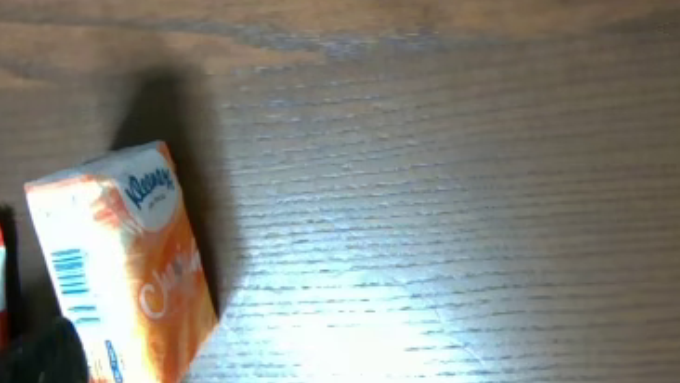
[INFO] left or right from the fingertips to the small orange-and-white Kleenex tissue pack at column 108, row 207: left
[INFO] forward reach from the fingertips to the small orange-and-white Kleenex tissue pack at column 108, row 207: 0.07m
